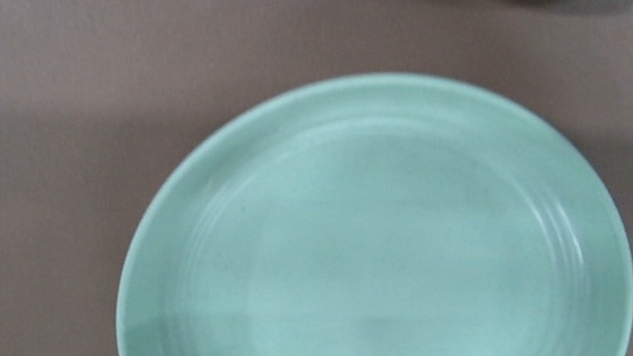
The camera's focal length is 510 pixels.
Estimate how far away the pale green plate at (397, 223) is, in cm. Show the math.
Physical span ≈ 18.3 cm
Opposite edges: (132, 242), (632, 284)
Span in pixels = √((632 − 132)² + (284 − 242)²) = 502 px
Depth = focal length × physical span ÷ span in pixels = 510 × 18.3 ÷ 502 = 18.6 cm
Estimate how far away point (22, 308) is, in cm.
20.8
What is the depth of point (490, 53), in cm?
19.0
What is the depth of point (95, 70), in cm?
18.3
